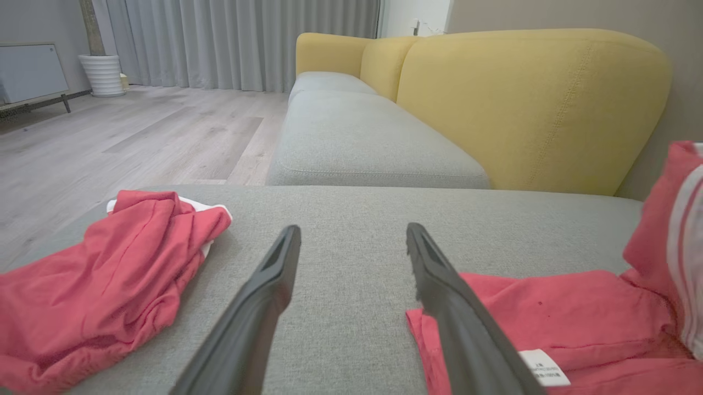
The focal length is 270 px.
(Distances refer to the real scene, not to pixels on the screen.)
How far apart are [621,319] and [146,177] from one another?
5.083ft

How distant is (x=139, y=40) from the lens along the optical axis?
9.803 ft

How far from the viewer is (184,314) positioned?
0.704 ft

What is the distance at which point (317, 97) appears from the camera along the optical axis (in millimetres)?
1197

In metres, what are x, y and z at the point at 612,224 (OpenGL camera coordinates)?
(0.408, -0.022, -0.405)

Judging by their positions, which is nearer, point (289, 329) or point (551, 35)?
point (289, 329)

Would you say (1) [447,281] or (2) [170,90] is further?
(2) [170,90]

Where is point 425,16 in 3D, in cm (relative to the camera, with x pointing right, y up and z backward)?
(53.6, 140.8, -190.9)

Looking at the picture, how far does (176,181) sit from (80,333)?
1.225 m

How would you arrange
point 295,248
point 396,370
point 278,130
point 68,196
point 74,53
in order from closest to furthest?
point 295,248
point 396,370
point 68,196
point 278,130
point 74,53

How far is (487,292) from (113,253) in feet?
1.029

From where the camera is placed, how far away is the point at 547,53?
1.948 feet

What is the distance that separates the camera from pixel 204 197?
387 millimetres

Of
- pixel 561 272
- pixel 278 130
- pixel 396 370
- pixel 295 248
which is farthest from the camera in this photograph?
pixel 278 130

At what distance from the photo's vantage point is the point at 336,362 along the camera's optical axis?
0.194 metres

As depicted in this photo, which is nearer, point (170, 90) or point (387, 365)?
point (387, 365)

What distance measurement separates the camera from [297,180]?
59.1cm

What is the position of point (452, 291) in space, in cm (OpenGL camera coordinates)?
(2.8, -2.3, -7.5)

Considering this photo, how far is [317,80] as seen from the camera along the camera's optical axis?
1923 millimetres

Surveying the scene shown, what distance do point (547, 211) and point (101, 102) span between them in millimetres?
3335

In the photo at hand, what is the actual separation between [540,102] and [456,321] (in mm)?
716

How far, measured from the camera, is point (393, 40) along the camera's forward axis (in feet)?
5.730

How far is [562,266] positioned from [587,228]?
0.141 meters
